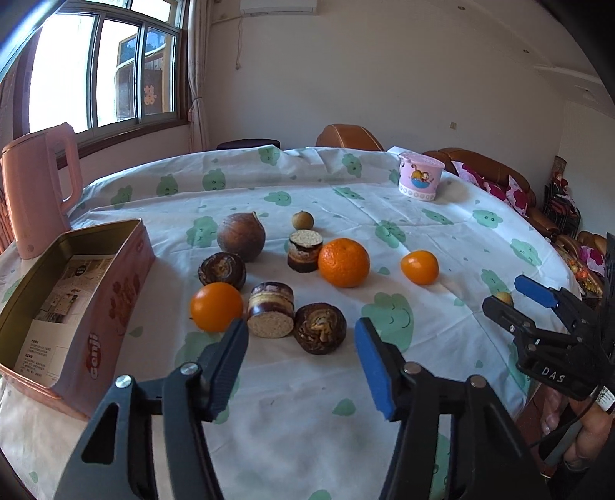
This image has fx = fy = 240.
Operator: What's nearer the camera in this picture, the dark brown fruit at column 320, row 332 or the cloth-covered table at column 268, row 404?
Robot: The cloth-covered table
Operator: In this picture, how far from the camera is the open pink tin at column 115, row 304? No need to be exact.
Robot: Roughly 6 inches
